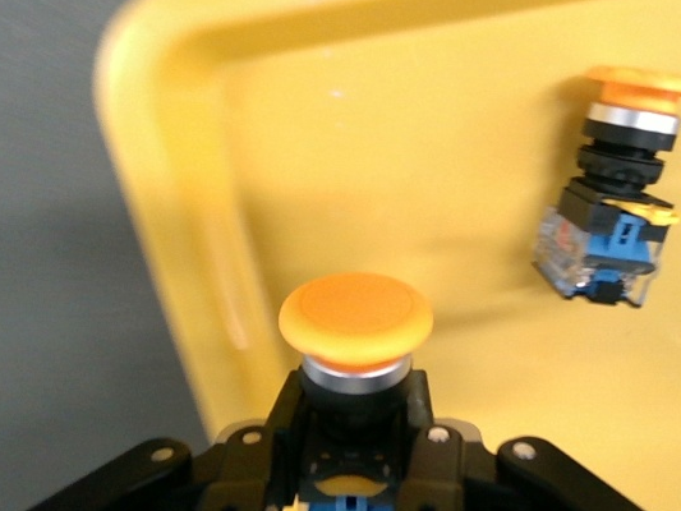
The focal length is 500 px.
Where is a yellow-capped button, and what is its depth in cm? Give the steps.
Pixel: (357, 326)
Edge pixels: (279, 322), (432, 322)
Size in the image = 432 - 279 = 153 px
Actual size: about 4.1 cm
Distance = focal length * actual size / size in the image = 500 * 4.1 / 153 = 13.4 cm
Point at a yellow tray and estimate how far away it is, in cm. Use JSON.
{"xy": [350, 116], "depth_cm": 17.8}
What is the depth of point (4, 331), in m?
0.198
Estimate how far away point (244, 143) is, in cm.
17.8
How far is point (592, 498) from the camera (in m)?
0.093
